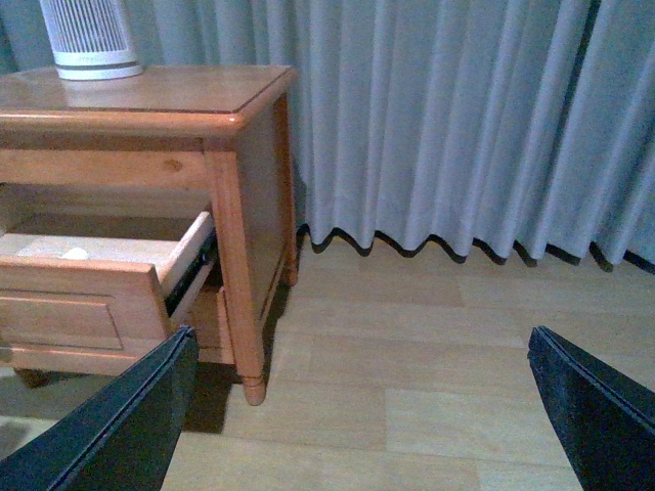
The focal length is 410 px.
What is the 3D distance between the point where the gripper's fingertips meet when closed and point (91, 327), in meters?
0.391

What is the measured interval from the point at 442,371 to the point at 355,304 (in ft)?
0.839

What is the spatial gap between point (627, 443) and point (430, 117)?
92.3 centimetres

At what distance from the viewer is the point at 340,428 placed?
66.7 centimetres

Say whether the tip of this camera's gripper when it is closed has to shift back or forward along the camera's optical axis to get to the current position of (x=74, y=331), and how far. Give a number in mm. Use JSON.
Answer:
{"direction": "forward", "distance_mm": 306}

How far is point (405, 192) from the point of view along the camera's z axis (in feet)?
3.469

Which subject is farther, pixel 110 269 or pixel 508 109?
pixel 508 109

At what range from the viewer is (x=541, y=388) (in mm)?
96

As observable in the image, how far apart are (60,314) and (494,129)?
2.920 ft

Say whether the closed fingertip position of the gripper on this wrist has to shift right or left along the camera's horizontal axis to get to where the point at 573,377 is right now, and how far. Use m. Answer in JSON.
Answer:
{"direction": "right", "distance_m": 0.043}

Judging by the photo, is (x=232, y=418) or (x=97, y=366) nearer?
(x=97, y=366)

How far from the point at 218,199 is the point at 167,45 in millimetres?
593

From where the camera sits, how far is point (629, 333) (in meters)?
0.874

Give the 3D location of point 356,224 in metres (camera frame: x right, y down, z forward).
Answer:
(0.078, -0.070, 1.106)

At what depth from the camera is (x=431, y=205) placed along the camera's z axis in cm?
106.5

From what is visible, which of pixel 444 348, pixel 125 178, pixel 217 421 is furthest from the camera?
pixel 444 348

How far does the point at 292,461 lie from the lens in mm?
620

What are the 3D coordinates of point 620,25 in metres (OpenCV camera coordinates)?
(0.564, -0.434, 0.778)

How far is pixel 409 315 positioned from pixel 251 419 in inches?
16.42

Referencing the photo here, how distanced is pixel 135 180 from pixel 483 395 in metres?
0.664

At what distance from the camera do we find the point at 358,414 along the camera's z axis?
691mm

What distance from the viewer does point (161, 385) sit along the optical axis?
8.2cm

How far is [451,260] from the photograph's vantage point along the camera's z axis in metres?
1.108

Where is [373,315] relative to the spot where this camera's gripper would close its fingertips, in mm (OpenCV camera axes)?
(94, 124, 815)

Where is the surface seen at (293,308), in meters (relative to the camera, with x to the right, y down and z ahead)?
(-0.079, 0.133, 0.935)

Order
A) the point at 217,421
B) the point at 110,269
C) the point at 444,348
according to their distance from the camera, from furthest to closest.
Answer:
the point at 444,348, the point at 217,421, the point at 110,269
